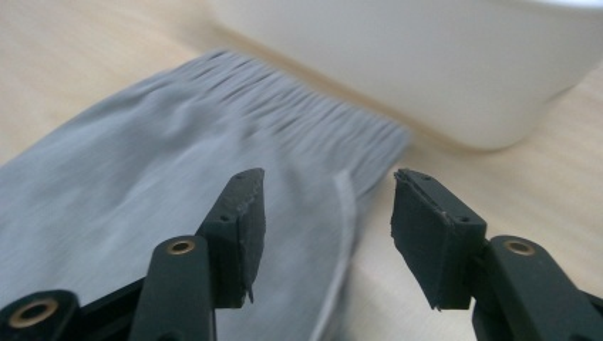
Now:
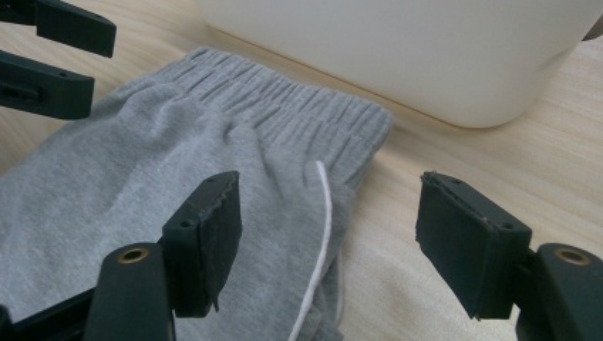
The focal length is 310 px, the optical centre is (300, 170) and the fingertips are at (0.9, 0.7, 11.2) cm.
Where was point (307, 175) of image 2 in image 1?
[328, 183]
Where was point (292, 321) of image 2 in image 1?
[316, 320]
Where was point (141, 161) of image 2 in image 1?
[160, 154]
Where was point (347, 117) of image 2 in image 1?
[371, 129]
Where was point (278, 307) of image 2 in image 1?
[301, 307]
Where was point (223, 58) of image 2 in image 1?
[243, 62]
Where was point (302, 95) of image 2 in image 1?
[323, 106]
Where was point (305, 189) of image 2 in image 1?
[325, 197]
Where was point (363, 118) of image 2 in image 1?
[385, 132]
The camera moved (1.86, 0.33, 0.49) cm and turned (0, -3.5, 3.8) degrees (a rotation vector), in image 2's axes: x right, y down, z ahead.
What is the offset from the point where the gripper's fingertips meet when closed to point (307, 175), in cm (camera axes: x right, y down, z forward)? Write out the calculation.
In image 1: (328, 183)
Lens distortion: small
Without the rotation = (328, 183) rotated by (0, 3.5, -3.8) degrees = (348, 181)
Parallax in x = 348 - 307 = 41 px
Pixels from centre = 348 - 300 = 48 px
Depth = (focal length * move right - pixels from centre * move ahead) / parallax = (310 * 1.86 - 48 * 0.49) / 41 = (576.6 - 23.52) / 41 = 553.08 / 41 = 13.5 cm
Right of the camera = (x - centre x) * depth / focal length = (307 - 300) * 13.5 / 310 = 0.3 cm
Down from the camera = (y - centre y) * depth / focal length = (175 - 170) * 13.5 / 310 = 0.2 cm
From the fingertips = (right, down, depth) - fingertips = (0.3, 0.2, 13.5) - (0.9, 0.7, 11.2) = (-0.6, -0.5, 2.3) cm
Is that point where the fingertips would close? no
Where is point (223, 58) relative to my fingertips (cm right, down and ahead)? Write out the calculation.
In image 1: (243, 62)
Lens distortion: small
Without the rotation = (243, 62) rotated by (0, 3.5, -3.8) degrees = (255, 66)
Parallax in x = 255 - 223 = 32 px
Pixels from centre = 255 - 300 = -45 px
Depth = (focal length * move right - pixels from centre * move ahead) / parallax = (310 * 1.86 - (-45) * 0.49) / 32 = (576.6 - (-22.05)) / 32 = 598.65 / 32 = 18.7 cm
Right of the camera = (x - centre x) * depth / focal length = (223 - 300) * 18.7 / 310 = -4.6 cm
Down from the camera = (y - centre y) * depth / focal length = (58 - 170) * 18.7 / 310 = -6.8 cm
From the fingertips = (right, down, depth) - fingertips = (-4.6, -6.8, 18.7) - (0.9, 0.7, 11.2) = (-5.5, -7.5, 7.5) cm
Is that point where the fingertips would close? no
